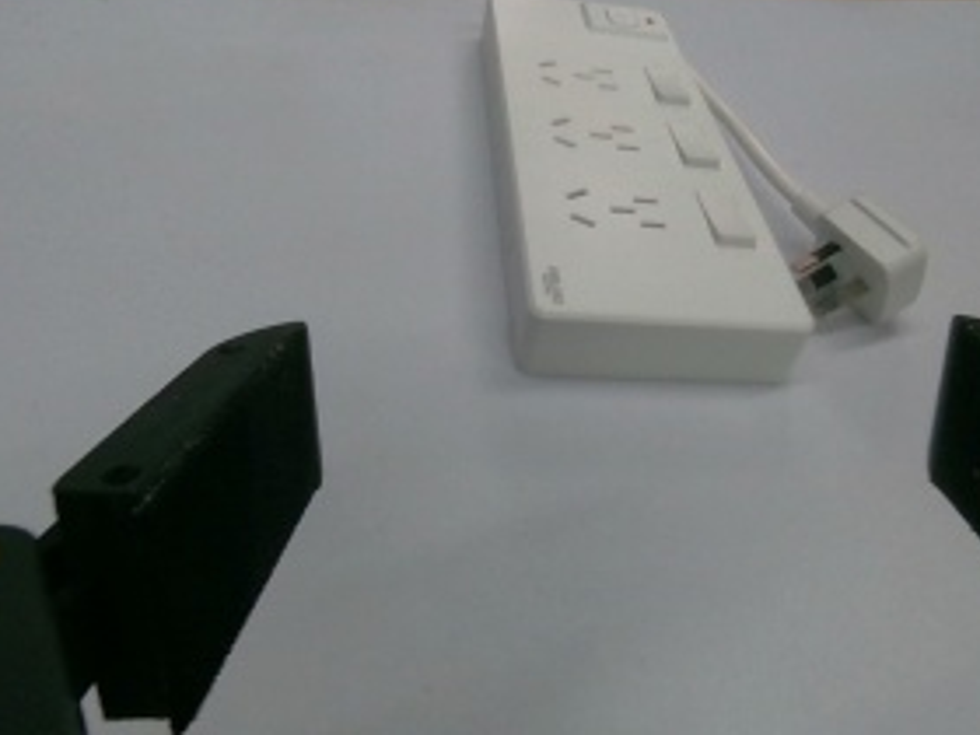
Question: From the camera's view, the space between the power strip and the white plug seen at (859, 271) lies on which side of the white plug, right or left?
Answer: left

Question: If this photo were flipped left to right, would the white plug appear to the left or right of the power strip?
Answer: left

